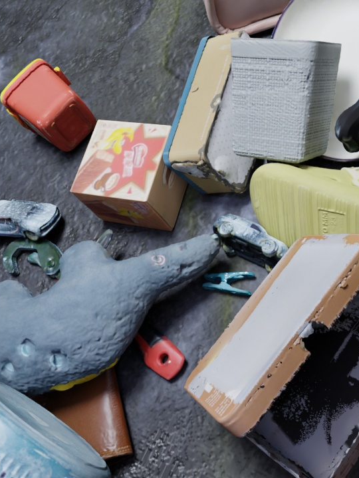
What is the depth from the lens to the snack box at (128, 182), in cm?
67.9
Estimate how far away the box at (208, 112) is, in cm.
67.0
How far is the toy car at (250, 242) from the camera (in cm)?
63.0
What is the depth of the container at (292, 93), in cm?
61.2
